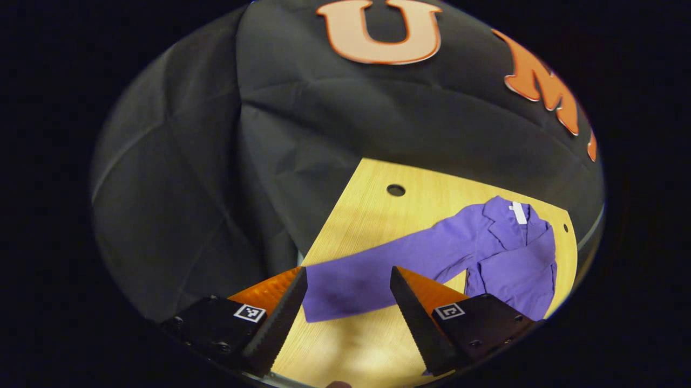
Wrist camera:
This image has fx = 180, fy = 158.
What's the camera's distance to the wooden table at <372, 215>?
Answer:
The camera is 403 mm from the wooden table at <372, 215>.
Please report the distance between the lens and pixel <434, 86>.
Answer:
290 mm, roughly.
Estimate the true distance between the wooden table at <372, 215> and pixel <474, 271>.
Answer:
Looks like 288 mm.
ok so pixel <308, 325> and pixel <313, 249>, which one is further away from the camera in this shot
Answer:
The farther one is pixel <313, 249>.
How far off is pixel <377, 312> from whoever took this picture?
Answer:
233 mm or so.
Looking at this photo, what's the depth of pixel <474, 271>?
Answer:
I'd estimate 261 mm.
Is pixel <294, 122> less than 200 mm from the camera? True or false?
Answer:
false
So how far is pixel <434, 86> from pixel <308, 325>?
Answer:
Estimated: 630 mm.
